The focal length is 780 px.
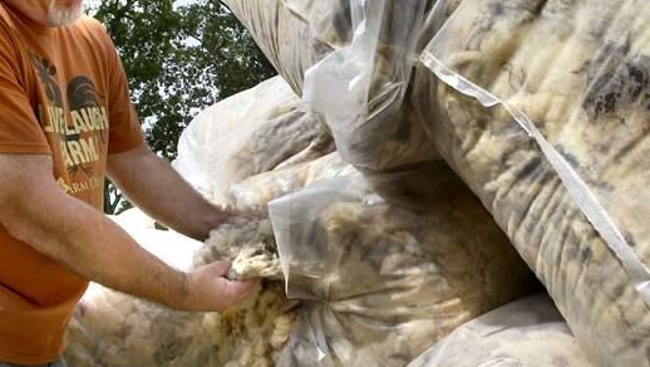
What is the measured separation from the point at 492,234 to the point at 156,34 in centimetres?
975

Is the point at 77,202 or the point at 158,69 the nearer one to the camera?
the point at 77,202

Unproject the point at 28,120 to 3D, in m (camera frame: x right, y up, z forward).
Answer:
(-0.49, 0.11, 1.29)

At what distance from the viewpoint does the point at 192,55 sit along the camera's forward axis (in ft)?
35.1

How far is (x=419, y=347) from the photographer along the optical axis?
4.50 ft

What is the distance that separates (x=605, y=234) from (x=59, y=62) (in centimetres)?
108

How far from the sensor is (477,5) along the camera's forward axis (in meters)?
1.12

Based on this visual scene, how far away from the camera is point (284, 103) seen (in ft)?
7.37

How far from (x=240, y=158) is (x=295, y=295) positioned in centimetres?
76

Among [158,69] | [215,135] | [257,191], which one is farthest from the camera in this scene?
[158,69]

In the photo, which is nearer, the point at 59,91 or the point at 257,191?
the point at 59,91

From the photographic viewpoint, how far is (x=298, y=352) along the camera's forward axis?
1529 millimetres

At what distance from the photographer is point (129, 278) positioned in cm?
136

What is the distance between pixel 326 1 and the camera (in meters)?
1.28

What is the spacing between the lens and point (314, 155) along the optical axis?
204 centimetres

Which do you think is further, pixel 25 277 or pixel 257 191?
pixel 257 191

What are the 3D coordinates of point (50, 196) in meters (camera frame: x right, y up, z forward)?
(-0.45, -0.02, 1.27)

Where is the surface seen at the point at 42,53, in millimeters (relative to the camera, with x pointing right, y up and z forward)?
(-537, 246, 1458)

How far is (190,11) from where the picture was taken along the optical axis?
10.9 meters

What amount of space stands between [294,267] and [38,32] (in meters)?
0.66

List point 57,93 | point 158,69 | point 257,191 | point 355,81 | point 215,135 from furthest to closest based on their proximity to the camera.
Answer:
point 158,69, point 215,135, point 257,191, point 57,93, point 355,81

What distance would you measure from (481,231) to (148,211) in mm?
813

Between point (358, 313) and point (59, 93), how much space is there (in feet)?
2.31
